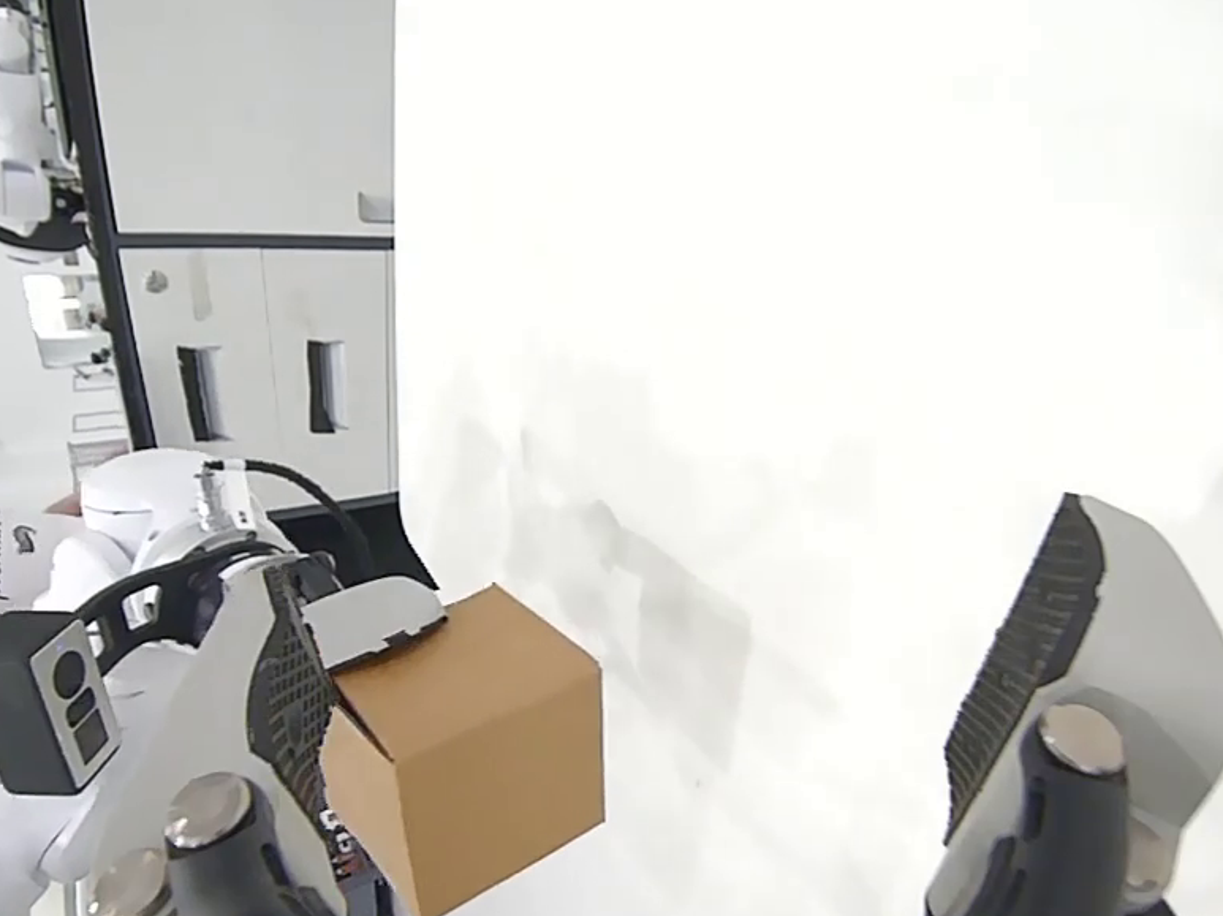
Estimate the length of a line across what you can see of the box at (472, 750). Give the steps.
Real size ≈ 9.5 cm
Edge pixels: (410, 645), (537, 860)
Size in the image = √((537 − 410)² + (860 − 645)²) = 250 px
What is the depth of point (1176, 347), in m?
0.172
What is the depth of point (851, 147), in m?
0.238
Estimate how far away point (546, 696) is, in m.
0.266
